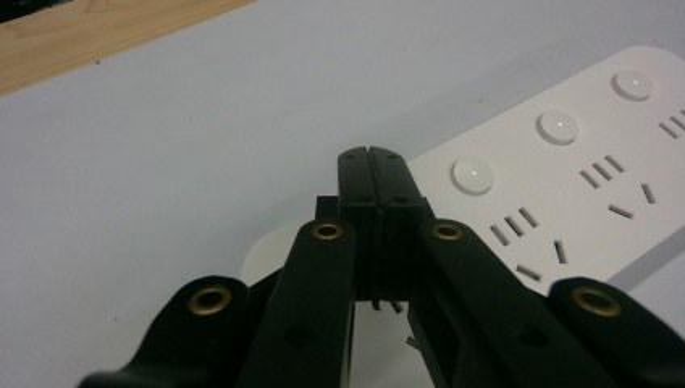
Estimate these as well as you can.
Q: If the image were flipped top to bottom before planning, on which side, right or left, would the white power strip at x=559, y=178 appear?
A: right
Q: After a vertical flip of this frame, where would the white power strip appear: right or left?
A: right
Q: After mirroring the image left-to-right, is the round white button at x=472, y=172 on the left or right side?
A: left
